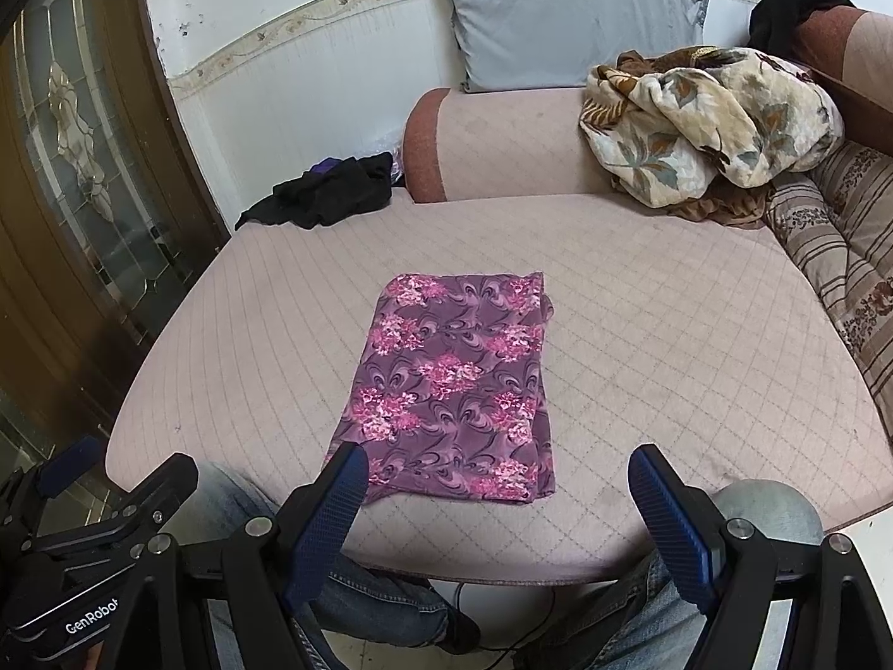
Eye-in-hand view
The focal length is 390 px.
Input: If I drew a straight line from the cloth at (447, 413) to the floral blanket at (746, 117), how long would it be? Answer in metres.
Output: Just about 0.649 m.
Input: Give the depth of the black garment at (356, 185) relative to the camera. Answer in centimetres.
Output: It's roughly 75.1 cm from the lens.
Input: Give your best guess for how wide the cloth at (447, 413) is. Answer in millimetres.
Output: 206 mm
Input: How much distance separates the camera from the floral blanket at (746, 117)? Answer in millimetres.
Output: I'd say 471 mm.
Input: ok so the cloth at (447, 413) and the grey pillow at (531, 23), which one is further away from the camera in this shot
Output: The farther one is the grey pillow.
